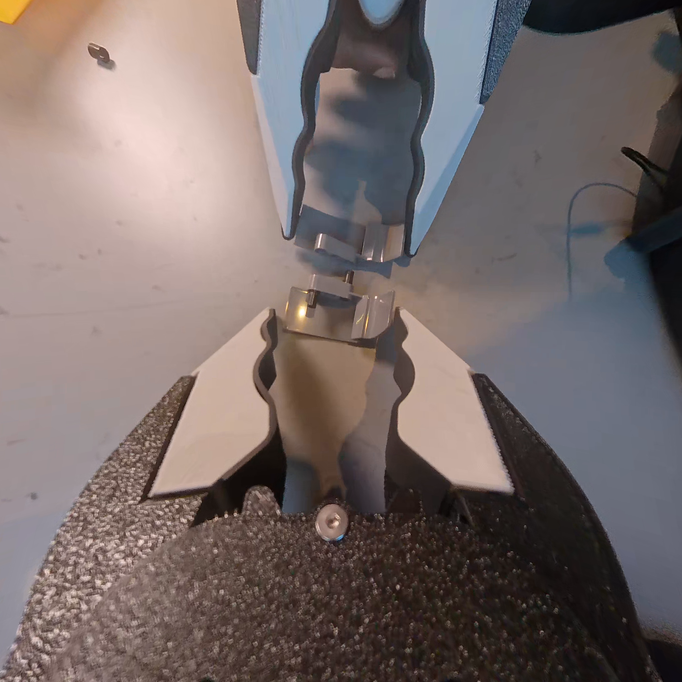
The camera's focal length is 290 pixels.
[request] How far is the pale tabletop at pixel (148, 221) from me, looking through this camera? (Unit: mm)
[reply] 165 millimeters.
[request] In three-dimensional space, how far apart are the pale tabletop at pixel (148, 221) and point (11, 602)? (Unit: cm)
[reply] Best guess: 19.2 centimeters.
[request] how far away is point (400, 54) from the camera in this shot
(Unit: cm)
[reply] 14.5 centimeters.
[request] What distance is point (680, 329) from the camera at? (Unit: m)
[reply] 0.144 meters.
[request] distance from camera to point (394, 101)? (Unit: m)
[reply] The depth is 0.181 meters.
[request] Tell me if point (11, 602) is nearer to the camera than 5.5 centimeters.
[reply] No
